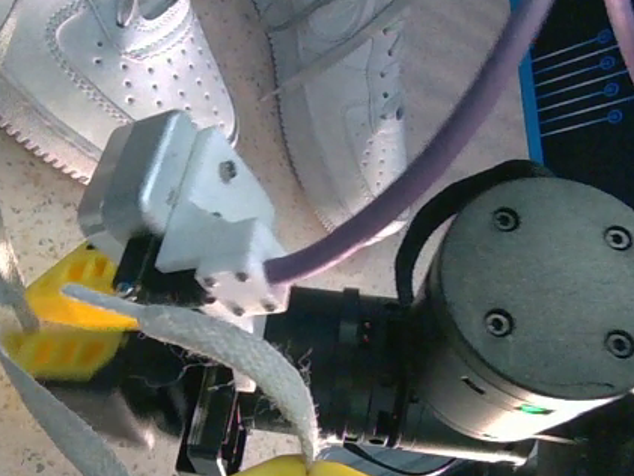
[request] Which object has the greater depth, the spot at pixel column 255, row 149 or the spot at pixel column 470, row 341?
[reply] spot at pixel column 255, row 149
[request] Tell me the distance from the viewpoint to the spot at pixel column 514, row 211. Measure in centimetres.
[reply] 14.8
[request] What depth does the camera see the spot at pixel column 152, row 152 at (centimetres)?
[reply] 15.7
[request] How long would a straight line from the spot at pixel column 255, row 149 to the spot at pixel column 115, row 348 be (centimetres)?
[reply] 21.3
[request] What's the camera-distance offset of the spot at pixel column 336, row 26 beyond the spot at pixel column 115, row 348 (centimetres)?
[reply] 17.3
